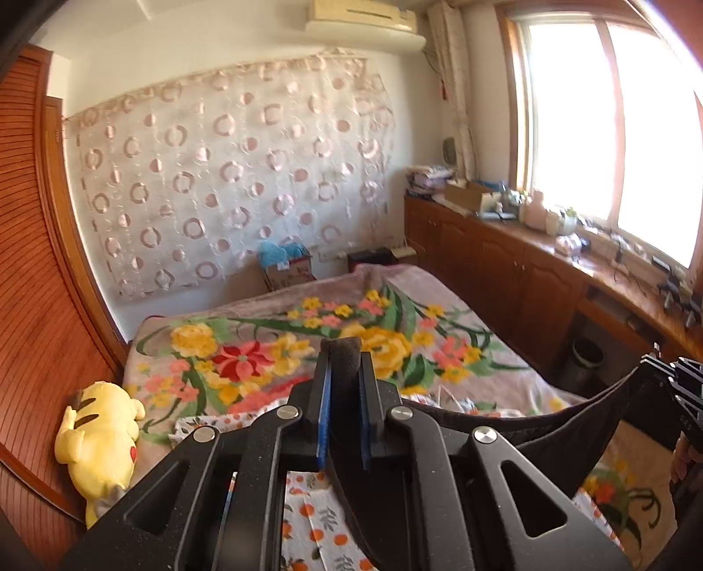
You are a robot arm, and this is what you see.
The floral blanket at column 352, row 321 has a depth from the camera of 108.9 cm.
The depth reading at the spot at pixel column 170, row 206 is 141.5 cm.
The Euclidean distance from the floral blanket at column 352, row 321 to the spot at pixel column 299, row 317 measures 21.8 cm.
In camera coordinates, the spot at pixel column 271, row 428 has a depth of 7.0 cm.
